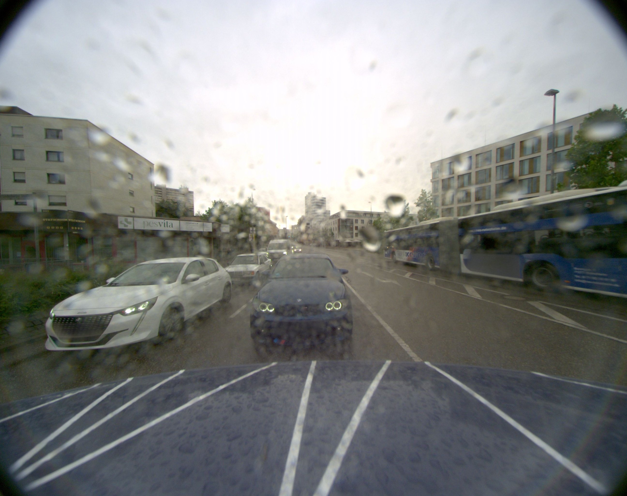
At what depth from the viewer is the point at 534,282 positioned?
7.00 m

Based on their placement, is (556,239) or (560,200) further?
(556,239)

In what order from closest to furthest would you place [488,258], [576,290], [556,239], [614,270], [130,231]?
[614,270] < [576,290] < [556,239] < [488,258] < [130,231]

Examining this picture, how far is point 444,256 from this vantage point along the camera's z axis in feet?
37.5

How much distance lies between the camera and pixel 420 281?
997 centimetres

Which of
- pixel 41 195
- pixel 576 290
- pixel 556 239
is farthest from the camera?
pixel 41 195

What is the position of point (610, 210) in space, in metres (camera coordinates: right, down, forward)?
(6.98, -0.94, 5.20)

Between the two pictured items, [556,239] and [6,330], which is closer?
[6,330]

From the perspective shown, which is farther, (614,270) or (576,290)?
(576,290)

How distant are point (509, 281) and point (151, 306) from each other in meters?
10.5

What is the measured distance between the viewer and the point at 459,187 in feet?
153

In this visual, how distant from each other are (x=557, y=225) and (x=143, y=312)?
1016 centimetres

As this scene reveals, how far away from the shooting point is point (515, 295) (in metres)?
7.60

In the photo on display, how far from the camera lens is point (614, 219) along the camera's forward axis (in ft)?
16.9

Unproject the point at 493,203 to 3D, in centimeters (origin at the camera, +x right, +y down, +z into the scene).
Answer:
(3363, -885, 4138)

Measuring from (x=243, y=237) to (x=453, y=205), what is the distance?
145 feet

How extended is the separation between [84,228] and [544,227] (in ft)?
63.9

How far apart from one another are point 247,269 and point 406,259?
1165 centimetres

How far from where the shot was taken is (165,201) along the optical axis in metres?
58.5

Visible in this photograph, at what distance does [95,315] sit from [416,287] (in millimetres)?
9127

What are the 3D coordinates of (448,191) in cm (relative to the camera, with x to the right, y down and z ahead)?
(2919, -1297, 4823)

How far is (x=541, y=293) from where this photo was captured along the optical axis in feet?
23.9

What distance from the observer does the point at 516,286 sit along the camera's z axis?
8.48 meters
